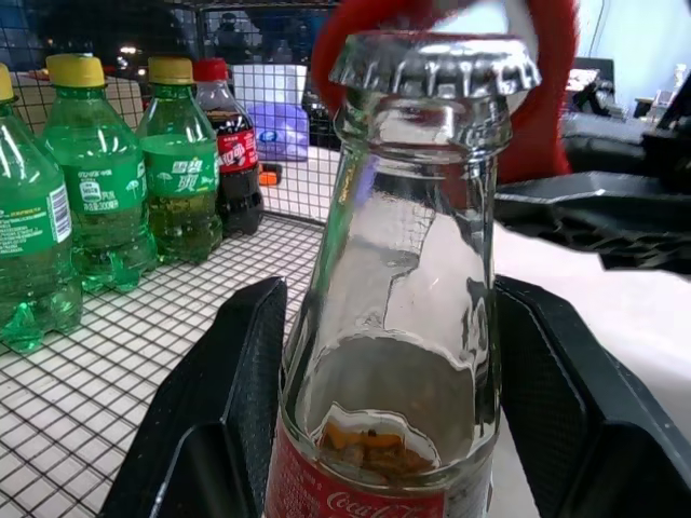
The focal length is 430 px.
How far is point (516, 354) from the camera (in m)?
0.080
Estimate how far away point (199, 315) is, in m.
0.306
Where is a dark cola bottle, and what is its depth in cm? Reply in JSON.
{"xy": [239, 202], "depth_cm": 40.2}
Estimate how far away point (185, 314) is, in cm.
30.6
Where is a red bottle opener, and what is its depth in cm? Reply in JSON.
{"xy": [536, 155], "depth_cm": 10.2}
